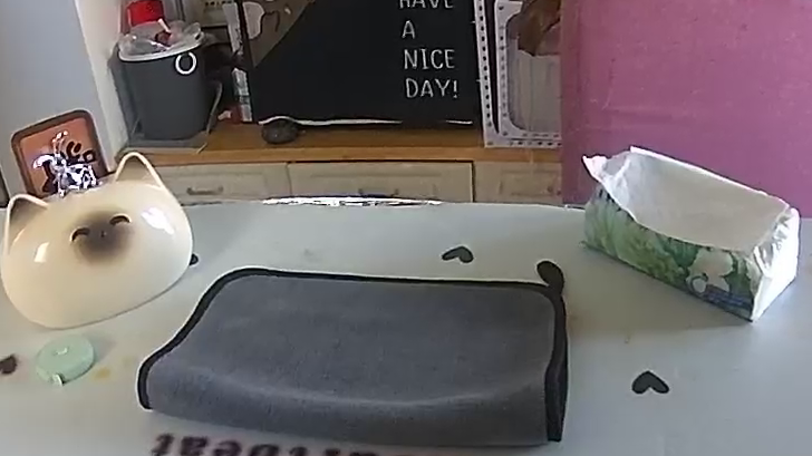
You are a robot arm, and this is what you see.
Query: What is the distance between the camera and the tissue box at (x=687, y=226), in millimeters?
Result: Its depth is about 594 mm.
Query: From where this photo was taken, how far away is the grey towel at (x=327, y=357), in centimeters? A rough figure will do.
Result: It's about 61 cm away.
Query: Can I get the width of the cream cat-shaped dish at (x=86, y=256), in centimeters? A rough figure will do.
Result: Around 11 cm, I'd say.
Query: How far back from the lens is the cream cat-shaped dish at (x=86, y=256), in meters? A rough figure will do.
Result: It's about 0.67 m away.
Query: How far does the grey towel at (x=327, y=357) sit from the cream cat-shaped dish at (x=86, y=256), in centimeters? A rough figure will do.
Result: Approximately 23 cm.
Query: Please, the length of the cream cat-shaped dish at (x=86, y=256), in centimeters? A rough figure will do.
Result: 17 cm.
